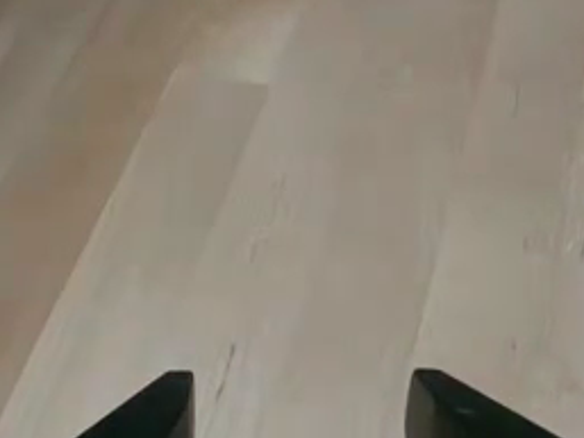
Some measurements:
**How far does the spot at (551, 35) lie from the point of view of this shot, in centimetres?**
38.7cm.

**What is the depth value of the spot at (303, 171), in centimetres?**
33.0cm.

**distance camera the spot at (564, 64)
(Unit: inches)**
14.8in.

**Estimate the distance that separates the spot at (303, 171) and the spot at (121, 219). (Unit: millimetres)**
82mm.

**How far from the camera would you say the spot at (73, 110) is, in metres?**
0.341m.

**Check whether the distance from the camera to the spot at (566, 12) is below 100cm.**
Yes.

